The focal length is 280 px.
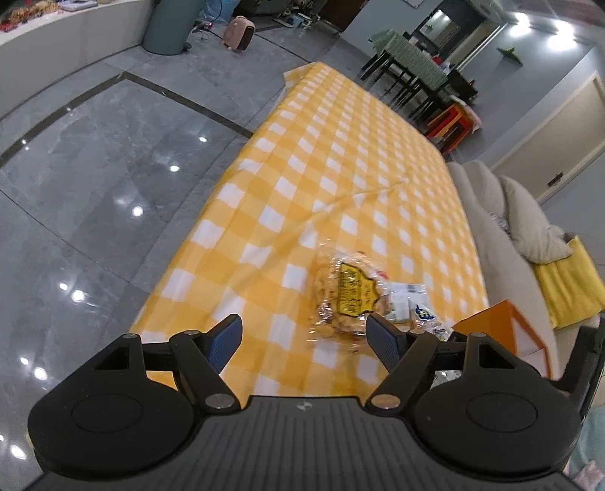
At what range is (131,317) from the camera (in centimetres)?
51.8

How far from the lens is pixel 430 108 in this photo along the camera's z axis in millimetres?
2858

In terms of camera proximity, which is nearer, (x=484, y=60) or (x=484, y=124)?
(x=484, y=124)

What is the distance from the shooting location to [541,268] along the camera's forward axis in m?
0.963

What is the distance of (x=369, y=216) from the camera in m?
0.420

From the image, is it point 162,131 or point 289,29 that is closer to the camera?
point 162,131

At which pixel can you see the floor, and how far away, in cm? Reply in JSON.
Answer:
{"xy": [95, 181], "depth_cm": 60.2}

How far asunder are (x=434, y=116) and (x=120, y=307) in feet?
10.805

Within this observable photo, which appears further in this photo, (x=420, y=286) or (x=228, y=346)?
(x=420, y=286)

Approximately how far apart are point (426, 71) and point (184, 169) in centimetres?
293.5

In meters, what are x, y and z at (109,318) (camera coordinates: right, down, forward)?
(-0.415, 0.144, 0.487)

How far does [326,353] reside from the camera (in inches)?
10.13

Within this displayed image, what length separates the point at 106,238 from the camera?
560mm

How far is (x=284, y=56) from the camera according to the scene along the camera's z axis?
186.3cm

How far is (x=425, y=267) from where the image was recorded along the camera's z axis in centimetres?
43.7

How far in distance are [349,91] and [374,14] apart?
4.396 metres

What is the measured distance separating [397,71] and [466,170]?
320.8 cm

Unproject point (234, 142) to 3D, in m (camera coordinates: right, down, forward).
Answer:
(-0.261, -0.411, 0.981)
